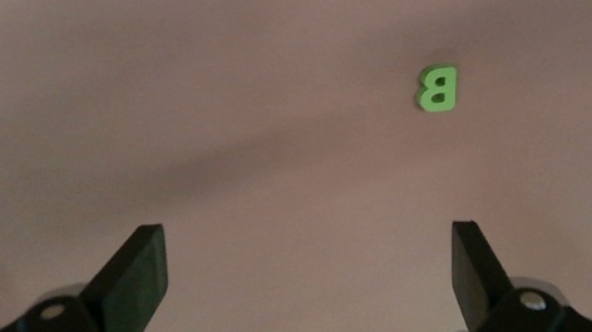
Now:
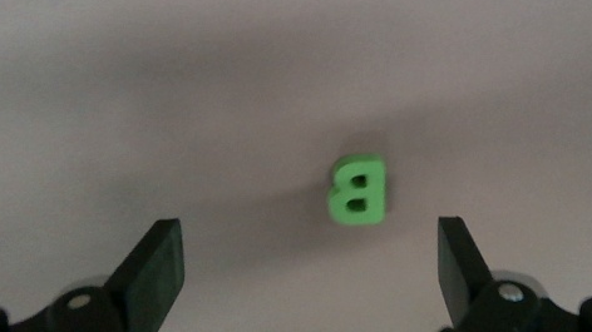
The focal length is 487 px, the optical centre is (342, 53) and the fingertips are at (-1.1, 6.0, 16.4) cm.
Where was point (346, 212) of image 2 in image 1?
[431, 103]
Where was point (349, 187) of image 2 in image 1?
[433, 86]
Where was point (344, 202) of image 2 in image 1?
[430, 96]
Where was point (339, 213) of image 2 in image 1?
[427, 104]
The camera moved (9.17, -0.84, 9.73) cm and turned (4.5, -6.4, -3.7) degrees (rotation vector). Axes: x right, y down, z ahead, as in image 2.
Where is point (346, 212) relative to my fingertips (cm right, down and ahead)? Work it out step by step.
Match in image 1: (431, 103)
Lens distortion: small
Without the rotation = (431, 103) rotated by (-4.5, 6.4, 3.7) degrees = (485, 152)
Parallax in x = 485 - 346 = 139 px
Pixels from centre = 485 - 342 = 143 px
Depth = (focal length * move right - pixels from centre * move ahead) / parallax = (487 * 9.17 - 143 * 9.73) / 139 = (4465.79 - 1391.39) / 139 = 3074.4 / 139 = 22.1 cm
Right of the camera = (x - centre x) * depth / focal length = (346 - 342) * 22.1 / 487 = 0.2 cm
Down from the camera = (y - centre y) * depth / focal length = (212 - 53) * 22.1 / 487 = 7.2 cm
Offset = (right, down, depth) - fingertips = (0.2, 7.2, 22.1) - (-1.1, 6.0, 16.4) = (1.3, 1.2, 5.7) cm
Is that point where the fingertips would close? no
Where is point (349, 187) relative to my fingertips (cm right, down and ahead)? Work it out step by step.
Match in image 1: (433, 86)
Lens distortion: small
Without the rotation = (433, 86) rotated by (-4.5, 6.4, 3.7) degrees = (488, 134)
Parallax in x = 488 - 349 = 139 px
Pixels from centre = 488 - 342 = 146 px
Depth = (focal length * move right - pixels from centre * move ahead) / parallax = (487 * 9.17 - 146 * 9.73) / 139 = (4465.79 - 1420.58) / 139 = 3045.21 / 139 = 21.9 cm
Right of the camera = (x - centre x) * depth / focal length = (349 - 342) * 21.9 / 487 = 0.3 cm
Down from the camera = (y - centre y) * depth / focal length = (187 - 53) * 21.9 / 487 = 6.0 cm
Offset = (right, down, depth) - fingertips = (0.3, 6.0, 21.9) - (-1.1, 6.0, 16.4) = (1.4, 0.0, 5.5) cm
Is that point where the fingertips would close? no
